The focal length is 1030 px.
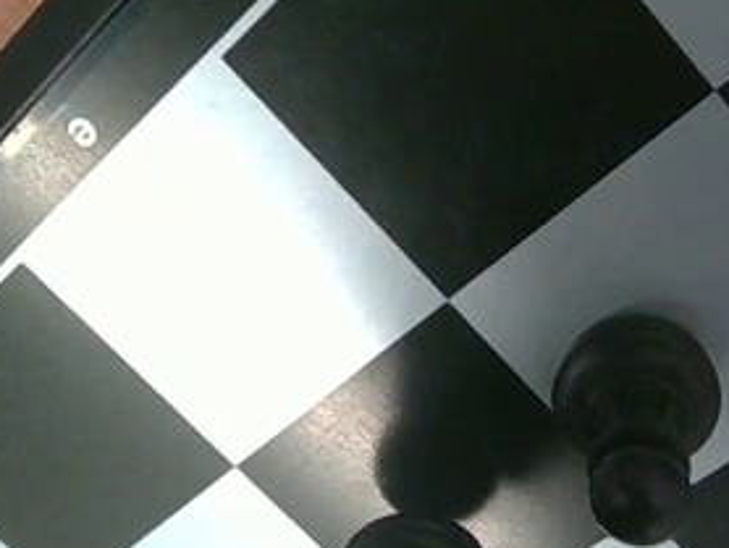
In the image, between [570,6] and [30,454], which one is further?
[30,454]

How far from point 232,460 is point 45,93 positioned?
1.69 inches

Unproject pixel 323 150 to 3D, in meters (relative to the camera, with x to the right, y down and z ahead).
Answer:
(-0.004, -0.012, 0.097)

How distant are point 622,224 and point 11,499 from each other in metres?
0.077

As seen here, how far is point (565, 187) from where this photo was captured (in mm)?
94

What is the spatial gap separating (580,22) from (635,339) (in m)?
0.029

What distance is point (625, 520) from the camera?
80 millimetres

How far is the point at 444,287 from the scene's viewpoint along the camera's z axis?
0.100m

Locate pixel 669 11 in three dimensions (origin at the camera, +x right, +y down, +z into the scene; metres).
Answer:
(0.026, -0.022, 0.087)

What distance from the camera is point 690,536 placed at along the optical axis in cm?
10.6

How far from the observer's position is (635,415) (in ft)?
0.285

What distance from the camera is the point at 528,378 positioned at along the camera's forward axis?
102 mm

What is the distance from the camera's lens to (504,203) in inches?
3.78

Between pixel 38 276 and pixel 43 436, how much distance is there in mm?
20

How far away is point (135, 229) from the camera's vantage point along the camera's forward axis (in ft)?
0.342

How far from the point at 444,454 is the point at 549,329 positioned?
1.8cm

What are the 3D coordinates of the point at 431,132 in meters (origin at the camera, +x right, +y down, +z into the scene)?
(0.006, -0.013, 0.095)

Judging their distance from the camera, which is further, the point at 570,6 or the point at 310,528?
the point at 310,528

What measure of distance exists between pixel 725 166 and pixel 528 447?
35 millimetres

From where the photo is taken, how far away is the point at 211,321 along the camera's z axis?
0.106 m
